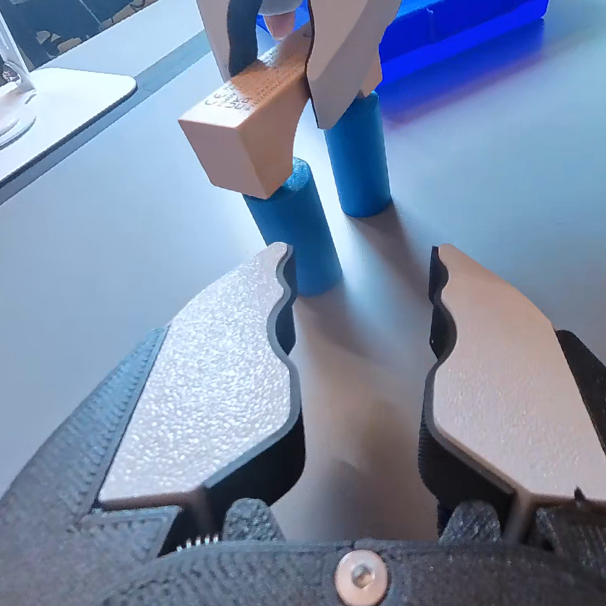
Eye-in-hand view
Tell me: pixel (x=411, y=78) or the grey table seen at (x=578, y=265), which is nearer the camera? the grey table seen at (x=578, y=265)
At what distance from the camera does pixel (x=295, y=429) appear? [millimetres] 75 millimeters
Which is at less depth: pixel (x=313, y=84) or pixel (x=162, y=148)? pixel (x=313, y=84)
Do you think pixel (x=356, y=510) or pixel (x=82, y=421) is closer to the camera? pixel (x=82, y=421)
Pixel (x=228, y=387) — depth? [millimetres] 82 millimeters
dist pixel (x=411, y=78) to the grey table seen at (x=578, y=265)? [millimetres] 212 millimeters
